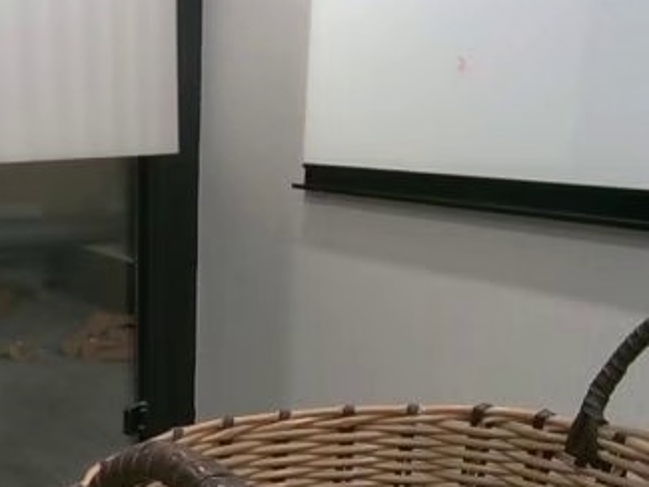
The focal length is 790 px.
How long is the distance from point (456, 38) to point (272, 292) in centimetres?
70.1

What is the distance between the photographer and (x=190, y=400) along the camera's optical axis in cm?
210.3

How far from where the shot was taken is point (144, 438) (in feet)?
6.583

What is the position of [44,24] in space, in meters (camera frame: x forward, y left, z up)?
(1.532, 0.546, 0.426)

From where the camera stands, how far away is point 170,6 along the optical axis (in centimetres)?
188.7

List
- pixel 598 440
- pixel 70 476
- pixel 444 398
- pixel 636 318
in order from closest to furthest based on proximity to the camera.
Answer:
1. pixel 598 440
2. pixel 636 318
3. pixel 444 398
4. pixel 70 476

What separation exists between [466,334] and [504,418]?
3.326 feet

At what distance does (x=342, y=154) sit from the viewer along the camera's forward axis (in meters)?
1.664

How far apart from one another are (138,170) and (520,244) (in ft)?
3.185

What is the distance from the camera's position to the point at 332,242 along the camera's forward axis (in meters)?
1.696

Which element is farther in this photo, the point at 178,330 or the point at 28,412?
the point at 178,330

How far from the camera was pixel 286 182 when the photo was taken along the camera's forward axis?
5.890ft

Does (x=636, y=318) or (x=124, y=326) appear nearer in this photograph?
(x=636, y=318)

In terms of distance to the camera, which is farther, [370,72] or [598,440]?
[370,72]

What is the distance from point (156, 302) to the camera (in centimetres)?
198.3

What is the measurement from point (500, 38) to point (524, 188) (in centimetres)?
25.3

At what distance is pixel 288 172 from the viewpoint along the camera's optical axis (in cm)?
178.7

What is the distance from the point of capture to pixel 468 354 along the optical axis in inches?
57.42

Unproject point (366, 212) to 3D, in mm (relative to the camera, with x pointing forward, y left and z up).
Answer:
(1626, -81, 59)

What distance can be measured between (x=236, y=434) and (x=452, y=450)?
0.425ft

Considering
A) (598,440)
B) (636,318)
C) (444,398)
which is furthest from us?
(444,398)

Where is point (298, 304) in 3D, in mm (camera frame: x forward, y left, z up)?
(1784, 61, -140)

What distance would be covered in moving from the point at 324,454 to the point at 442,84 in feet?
3.682
